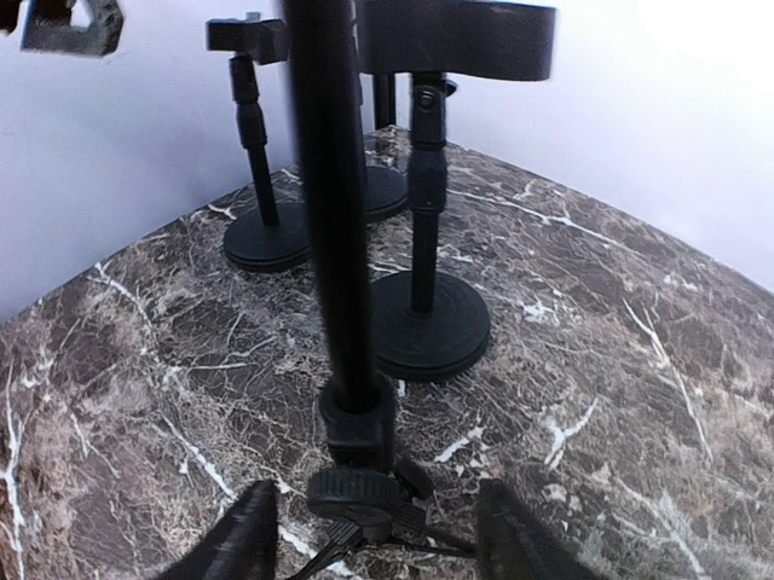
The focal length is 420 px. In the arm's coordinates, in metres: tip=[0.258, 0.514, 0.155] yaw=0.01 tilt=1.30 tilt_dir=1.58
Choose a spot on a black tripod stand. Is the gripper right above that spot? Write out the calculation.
Black tripod stand: pixel (345, 279)
Spot straight below the gripper: (377, 501)
Error right in the image ≈ -0.004 m
Error up in the image ≈ 0.018 m
Image right, in the arm's axes = (cos(yaw), sin(yaw)) = (cos(0.01), sin(0.01)) = (1.000, 0.010)
Image up, in the arm's axes = (-sin(yaw), cos(yaw)) = (-0.010, 1.000)
Move = error right * image right + error up * image up = -0.004 * (1.000, 0.010) + 0.018 * (-0.010, 1.000) = (-0.004, 0.018) m
New position = tip + move = (0.258, 0.514) + (-0.004, 0.018) = (0.254, 0.532) m
Length of the move = sqrt((-0.004)^2 + 0.018^2) = 0.018 m
Lined up (within 0.02 m)? 0.018 < 0.02, so yes
